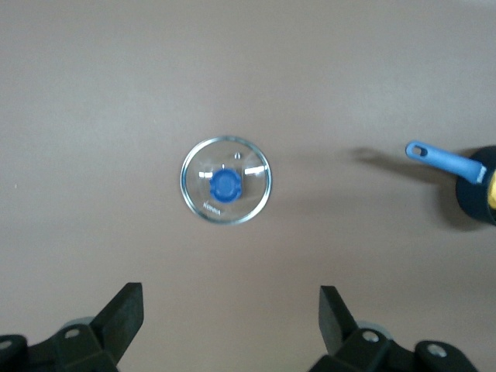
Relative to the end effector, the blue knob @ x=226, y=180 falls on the left.
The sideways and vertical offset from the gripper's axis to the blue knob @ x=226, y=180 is 1 in left and 2 in up.
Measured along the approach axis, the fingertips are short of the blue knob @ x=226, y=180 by 14 in.
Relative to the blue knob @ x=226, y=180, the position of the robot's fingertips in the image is lower.
